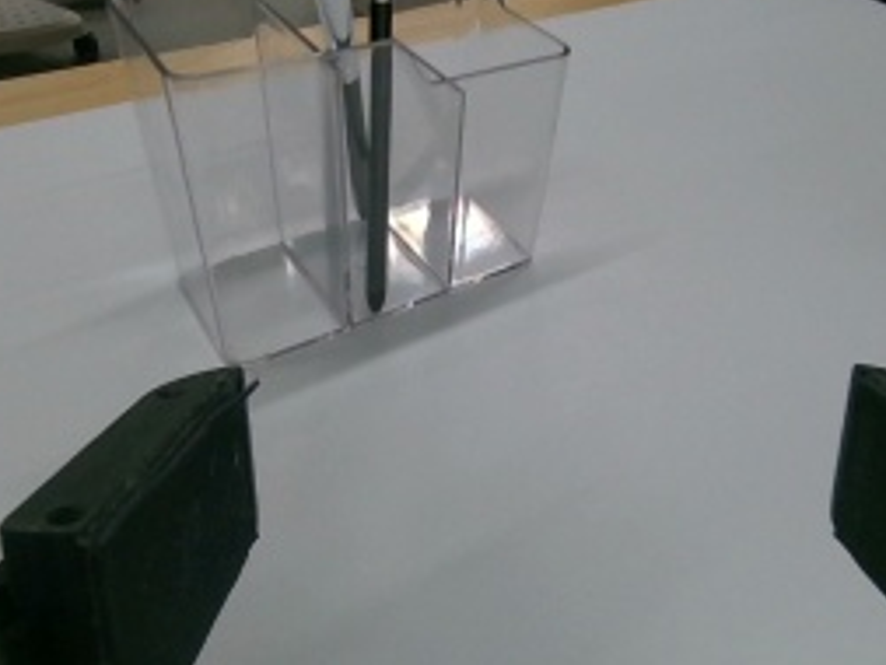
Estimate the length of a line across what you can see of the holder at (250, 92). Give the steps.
Real size ≈ 13.1 cm
Opposite edges: (159, 184), (563, 82)
Apparent size = √((563 − 159)² + (184 − 82)²) = 417 px
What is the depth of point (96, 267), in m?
0.284
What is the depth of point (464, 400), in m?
0.251
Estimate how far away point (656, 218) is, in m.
0.334
